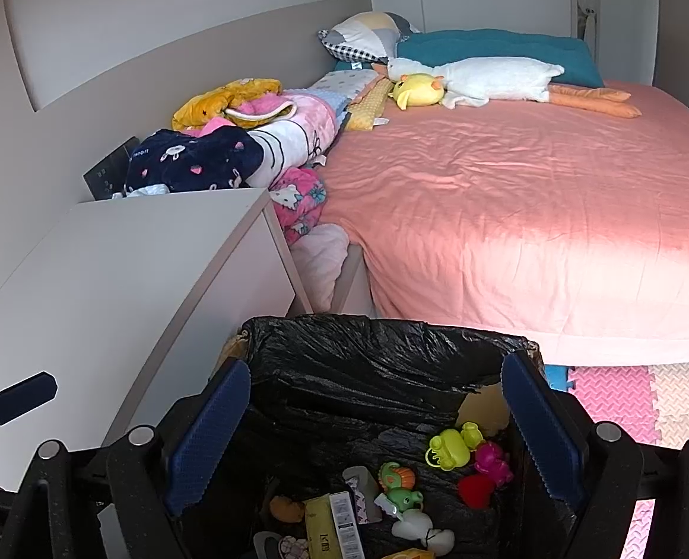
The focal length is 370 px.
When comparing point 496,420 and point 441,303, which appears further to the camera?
point 441,303

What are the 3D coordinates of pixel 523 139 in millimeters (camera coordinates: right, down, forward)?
(557, -443, 984)

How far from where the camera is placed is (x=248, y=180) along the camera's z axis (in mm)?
661

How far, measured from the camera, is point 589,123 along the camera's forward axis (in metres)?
1.00

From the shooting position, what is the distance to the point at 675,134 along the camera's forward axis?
2.839ft

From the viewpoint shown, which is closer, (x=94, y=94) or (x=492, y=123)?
(x=94, y=94)

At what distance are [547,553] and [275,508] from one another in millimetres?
340

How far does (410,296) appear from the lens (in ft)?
2.82

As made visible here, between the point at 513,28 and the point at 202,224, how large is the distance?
2791mm

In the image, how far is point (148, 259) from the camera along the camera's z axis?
37.3 cm

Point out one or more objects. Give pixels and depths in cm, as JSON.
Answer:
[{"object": "white carton", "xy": [351, 539], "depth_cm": 35.7}, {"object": "white cabinet", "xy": [125, 267], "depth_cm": 37.2}, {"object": "lime plastic toy", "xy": [454, 447], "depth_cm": 40.9}, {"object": "pink bed", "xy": [552, 219], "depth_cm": 70.8}, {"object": "black-lined trash bin", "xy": [374, 338], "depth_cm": 36.7}]

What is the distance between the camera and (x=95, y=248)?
427 millimetres

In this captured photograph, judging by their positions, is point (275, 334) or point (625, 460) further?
point (275, 334)

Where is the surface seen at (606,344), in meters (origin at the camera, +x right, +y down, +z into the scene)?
(0.671, 0.180, 0.754)

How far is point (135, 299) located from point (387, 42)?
1.75 meters

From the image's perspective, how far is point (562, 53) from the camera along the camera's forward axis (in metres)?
1.23

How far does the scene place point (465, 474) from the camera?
0.40 meters

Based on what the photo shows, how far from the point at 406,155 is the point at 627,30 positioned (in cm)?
358.9
